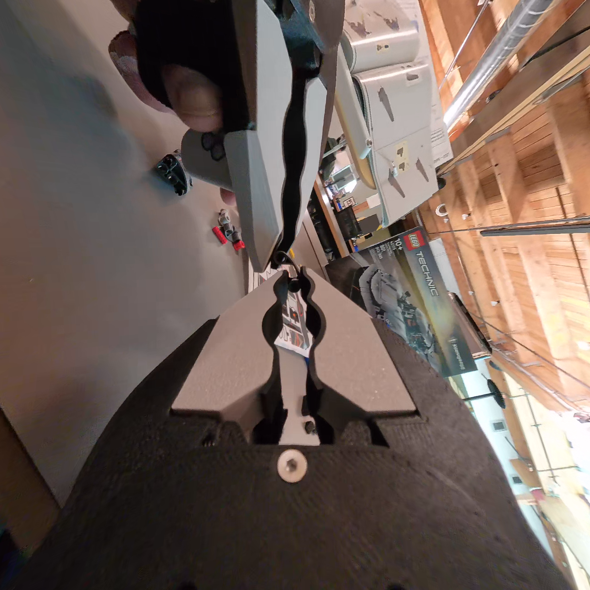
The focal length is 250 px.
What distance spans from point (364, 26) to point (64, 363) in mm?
568

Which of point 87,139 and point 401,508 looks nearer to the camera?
point 401,508

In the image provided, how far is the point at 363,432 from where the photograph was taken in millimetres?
58

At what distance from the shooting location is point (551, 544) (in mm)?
4633

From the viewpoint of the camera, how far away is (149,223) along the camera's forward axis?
5.63 inches

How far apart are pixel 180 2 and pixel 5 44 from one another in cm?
8.5

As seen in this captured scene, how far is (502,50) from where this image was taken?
2.31 meters

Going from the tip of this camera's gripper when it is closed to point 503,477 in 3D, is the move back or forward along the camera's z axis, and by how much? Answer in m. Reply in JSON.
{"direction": "back", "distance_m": 0.101}

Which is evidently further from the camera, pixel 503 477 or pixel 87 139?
pixel 87 139

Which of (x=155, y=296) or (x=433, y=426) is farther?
(x=155, y=296)

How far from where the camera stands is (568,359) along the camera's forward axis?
4147mm

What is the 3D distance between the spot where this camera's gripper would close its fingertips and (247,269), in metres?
0.10

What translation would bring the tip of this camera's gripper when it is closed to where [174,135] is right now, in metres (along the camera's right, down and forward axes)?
(-0.099, -0.115, 0.050)

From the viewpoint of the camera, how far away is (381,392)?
0.224 ft

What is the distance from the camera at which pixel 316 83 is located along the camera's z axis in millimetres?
129

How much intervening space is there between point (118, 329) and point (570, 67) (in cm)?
383.8

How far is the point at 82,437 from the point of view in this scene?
82 millimetres

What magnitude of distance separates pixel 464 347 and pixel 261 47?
70.7 centimetres

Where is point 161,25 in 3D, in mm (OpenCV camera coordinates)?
(-48, -96, 89)

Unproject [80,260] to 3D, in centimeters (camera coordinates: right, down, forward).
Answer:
(-8.8, -1.4, 10.1)

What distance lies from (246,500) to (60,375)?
80 millimetres

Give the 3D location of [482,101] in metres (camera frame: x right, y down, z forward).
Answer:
(2.609, -2.681, 3.436)

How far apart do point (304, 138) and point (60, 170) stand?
0.11 meters

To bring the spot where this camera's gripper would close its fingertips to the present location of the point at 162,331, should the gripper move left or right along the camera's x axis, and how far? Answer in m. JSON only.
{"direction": "left", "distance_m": 0.068}

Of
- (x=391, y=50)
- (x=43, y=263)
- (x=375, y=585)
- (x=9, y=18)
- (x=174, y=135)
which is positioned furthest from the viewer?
(x=391, y=50)

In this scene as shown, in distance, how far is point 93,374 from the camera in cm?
9.2

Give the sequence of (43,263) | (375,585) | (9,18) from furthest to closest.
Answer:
(9,18), (43,263), (375,585)
